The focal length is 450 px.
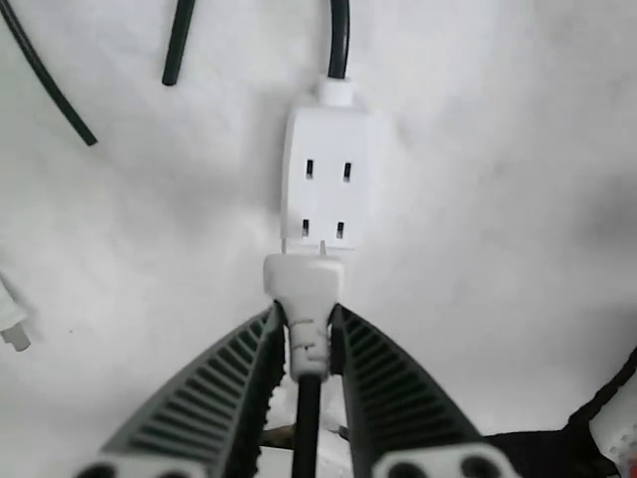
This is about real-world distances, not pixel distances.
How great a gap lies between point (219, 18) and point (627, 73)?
0.128m

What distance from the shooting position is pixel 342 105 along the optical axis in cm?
14.2

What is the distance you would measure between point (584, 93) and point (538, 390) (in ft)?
0.500

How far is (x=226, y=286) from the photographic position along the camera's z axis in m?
0.197

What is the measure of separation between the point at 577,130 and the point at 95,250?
0.620 ft

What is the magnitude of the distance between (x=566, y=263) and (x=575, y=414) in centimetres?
10.8

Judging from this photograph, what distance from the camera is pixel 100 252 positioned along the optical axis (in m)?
0.189

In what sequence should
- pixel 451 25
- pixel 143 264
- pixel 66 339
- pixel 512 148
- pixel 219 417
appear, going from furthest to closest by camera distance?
pixel 66 339
pixel 143 264
pixel 512 148
pixel 451 25
pixel 219 417

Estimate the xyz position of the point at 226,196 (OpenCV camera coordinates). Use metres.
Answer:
(-0.035, -0.017, 0.171)

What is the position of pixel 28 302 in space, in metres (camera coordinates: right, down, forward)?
(-0.133, 0.028, 0.206)

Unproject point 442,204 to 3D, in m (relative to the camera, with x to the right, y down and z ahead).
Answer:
(0.047, -0.014, 0.171)

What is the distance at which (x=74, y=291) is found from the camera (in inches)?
7.94

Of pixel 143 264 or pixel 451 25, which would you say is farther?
pixel 143 264

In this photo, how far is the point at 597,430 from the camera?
24.0 cm

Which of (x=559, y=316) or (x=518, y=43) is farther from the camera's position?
(x=559, y=316)

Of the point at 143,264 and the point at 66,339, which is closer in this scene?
the point at 143,264

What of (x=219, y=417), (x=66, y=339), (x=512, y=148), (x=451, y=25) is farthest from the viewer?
(x=66, y=339)

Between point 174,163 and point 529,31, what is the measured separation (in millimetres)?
124

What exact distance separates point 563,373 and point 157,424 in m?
0.207

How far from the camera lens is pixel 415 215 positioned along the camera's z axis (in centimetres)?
17.4

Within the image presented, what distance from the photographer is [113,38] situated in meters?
0.140

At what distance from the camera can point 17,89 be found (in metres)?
0.150

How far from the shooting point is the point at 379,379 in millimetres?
99
